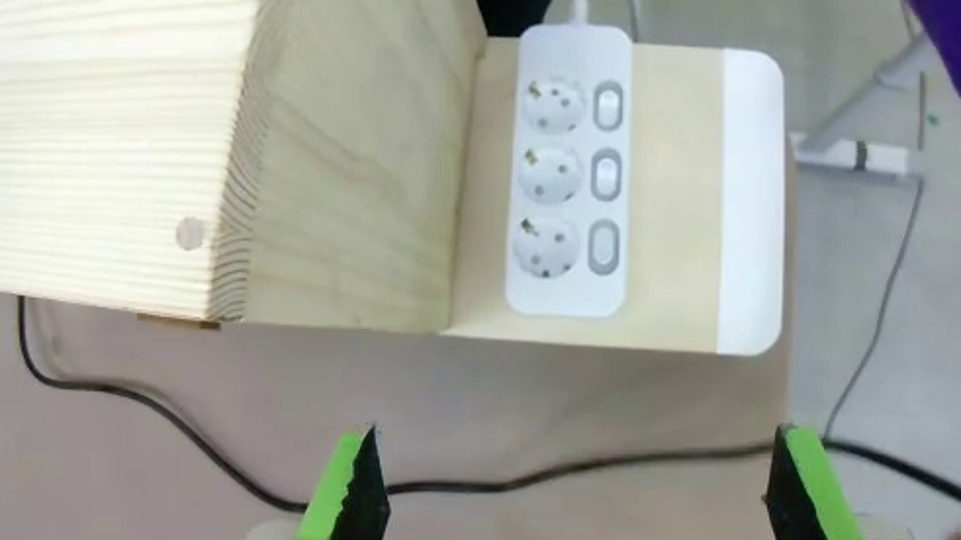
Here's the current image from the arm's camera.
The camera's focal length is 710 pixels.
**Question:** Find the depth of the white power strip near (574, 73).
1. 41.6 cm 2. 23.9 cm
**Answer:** 1

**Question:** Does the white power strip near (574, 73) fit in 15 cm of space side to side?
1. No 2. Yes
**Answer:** 2

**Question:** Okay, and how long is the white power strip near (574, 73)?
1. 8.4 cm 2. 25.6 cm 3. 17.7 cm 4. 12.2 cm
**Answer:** 3

